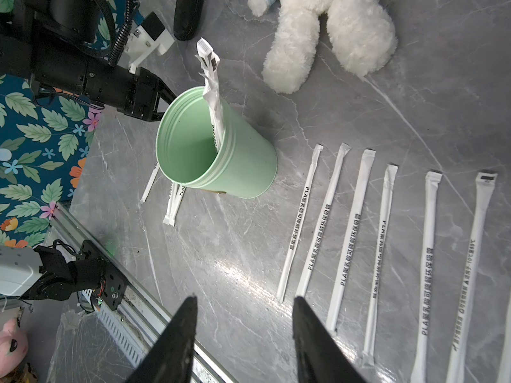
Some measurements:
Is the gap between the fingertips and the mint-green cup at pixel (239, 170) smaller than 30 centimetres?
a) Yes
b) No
a) Yes
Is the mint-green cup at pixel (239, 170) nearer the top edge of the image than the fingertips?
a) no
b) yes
b) yes
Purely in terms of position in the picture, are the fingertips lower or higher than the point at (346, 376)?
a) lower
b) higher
b) higher
